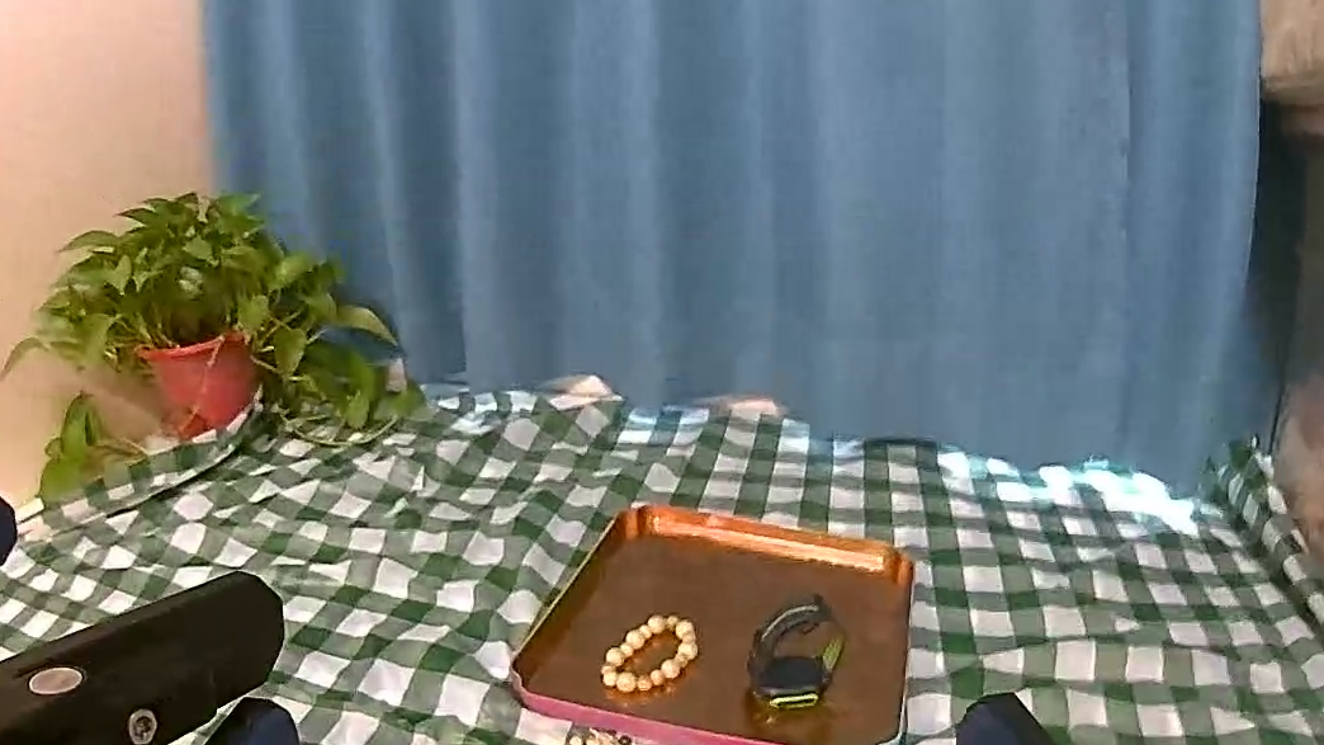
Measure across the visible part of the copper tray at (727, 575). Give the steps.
Actual span ~ 25.8 cm
Edge pixels: (551, 604), (905, 664)
Span in pixels = sqrt((905 - 551)**2 + (664 - 604)**2) = 359 px
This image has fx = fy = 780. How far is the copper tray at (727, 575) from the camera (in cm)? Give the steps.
Distance from the camera = focal length * actual span / span in pixels = 780 * 25.8 / 359 = 56.1 cm
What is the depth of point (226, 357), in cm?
78.4
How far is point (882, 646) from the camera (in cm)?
53.2
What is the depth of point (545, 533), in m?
0.653
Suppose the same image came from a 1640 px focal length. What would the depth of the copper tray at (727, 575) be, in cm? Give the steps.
Distance from the camera = focal length * actual span / span in pixels = 1640 * 25.8 / 359 = 117.9 cm
